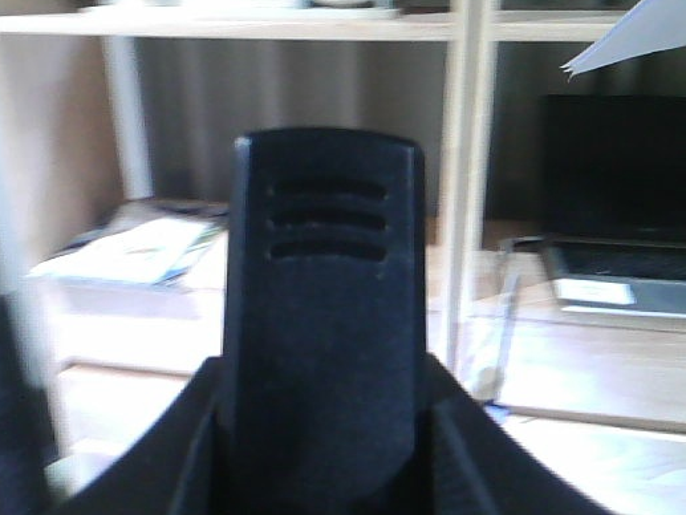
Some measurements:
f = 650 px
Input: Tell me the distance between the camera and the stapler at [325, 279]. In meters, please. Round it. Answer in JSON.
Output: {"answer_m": 0.10}
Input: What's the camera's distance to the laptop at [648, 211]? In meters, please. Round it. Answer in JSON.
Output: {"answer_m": 0.99}
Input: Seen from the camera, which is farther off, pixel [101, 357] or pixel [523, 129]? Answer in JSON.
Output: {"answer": "pixel [523, 129]"}
